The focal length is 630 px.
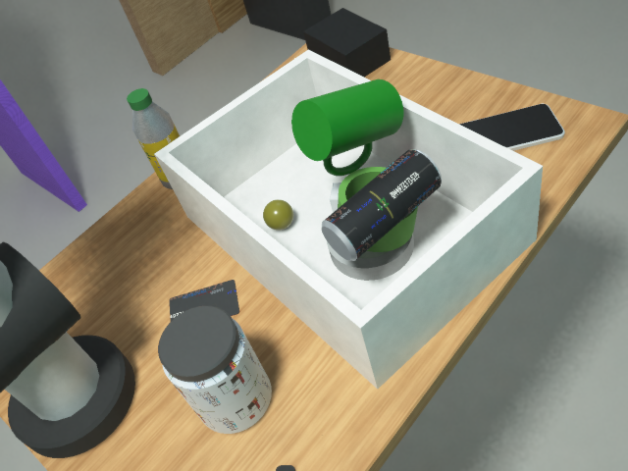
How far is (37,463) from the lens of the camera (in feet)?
5.40

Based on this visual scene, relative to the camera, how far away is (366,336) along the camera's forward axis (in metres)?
0.58

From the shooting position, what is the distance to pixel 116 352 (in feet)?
2.35

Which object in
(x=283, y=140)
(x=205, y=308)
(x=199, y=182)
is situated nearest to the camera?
(x=205, y=308)

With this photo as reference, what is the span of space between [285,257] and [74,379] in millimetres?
252

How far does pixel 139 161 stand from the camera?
2375 millimetres

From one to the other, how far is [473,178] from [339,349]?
25.2 cm

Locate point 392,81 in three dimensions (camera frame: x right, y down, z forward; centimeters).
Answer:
(12.1, -23.9, 98.8)

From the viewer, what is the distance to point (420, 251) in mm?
760

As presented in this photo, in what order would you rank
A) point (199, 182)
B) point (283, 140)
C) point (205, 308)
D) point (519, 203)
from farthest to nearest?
point (283, 140) > point (199, 182) > point (519, 203) > point (205, 308)

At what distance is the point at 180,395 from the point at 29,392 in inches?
6.07

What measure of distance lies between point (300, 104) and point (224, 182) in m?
0.24

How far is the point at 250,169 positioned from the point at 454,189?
29.1 centimetres

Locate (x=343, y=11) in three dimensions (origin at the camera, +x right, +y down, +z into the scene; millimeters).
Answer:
(49, -368, 1040)

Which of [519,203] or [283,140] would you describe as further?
[283,140]

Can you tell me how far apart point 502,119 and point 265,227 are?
357mm

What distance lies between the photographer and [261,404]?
651 mm

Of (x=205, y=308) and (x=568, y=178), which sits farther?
(x=568, y=178)

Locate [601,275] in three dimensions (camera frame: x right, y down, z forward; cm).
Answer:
(75.4, 10.4, 166.2)

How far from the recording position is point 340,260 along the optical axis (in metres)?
0.74

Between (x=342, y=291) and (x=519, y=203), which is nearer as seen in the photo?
(x=519, y=203)

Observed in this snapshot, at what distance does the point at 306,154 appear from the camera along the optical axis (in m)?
0.70

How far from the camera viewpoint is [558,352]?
5.078ft
